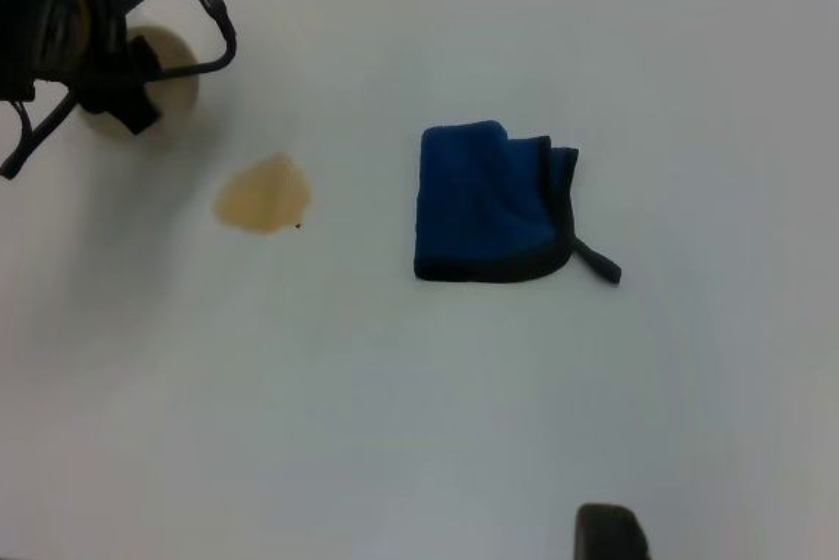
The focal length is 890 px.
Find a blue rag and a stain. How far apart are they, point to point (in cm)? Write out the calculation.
Blue rag: pixel (493, 205), depth ≈ 58.9 cm
Stain: pixel (265, 199), depth ≈ 61.2 cm
Difference in the image plane ≈ 15.6 cm
Depth difference = 61.2 - 58.9 = 2.3 cm
Total distance = sqrt(difference in the image plane^2 + depth difference^2) = sqrt(15.6^2 + 2.3^2) = 15.8 cm
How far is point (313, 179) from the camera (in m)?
0.621
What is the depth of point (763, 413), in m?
0.517
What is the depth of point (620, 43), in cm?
68.8
